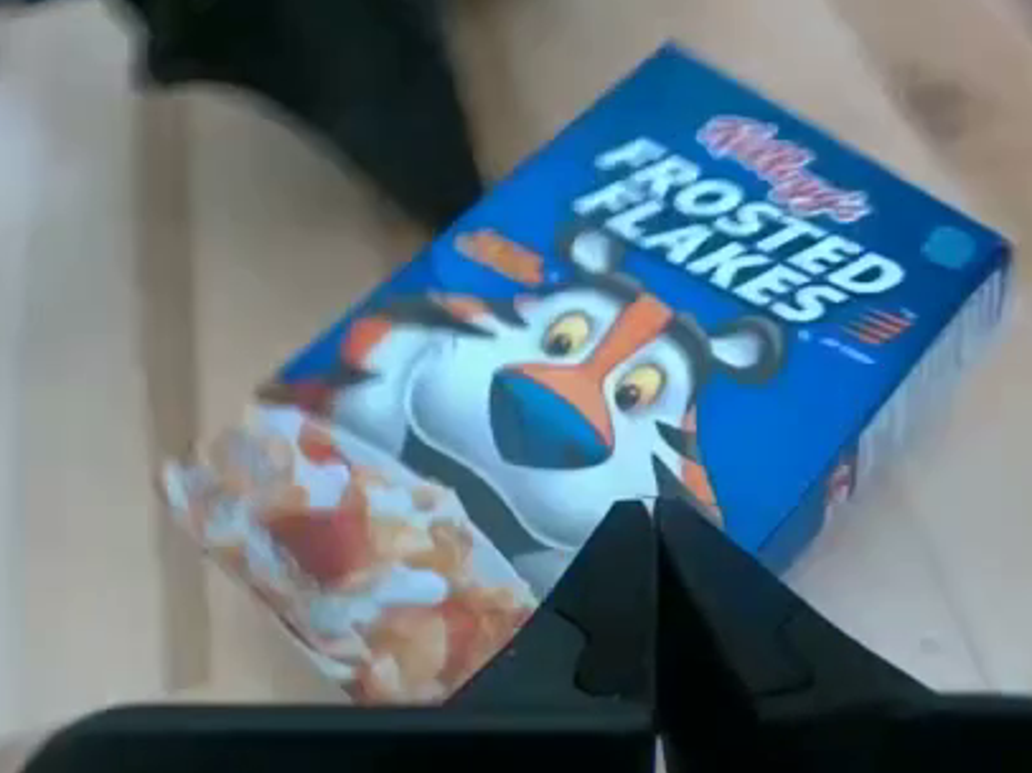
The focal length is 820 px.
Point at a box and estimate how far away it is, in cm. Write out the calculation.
Position in the image: (682, 329)
Edge pixels: (313, 654), (883, 171)
Apparent span = √((883 - 313)² + (654 - 171)²) = 747 px
Real span ≈ 12.9 cm
Distance = focal length · real span / apparent span = 820 · 12.9 / 747 = 14.2 cm
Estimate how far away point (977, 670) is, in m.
0.137
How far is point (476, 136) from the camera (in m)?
0.208
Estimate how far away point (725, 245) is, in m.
0.144
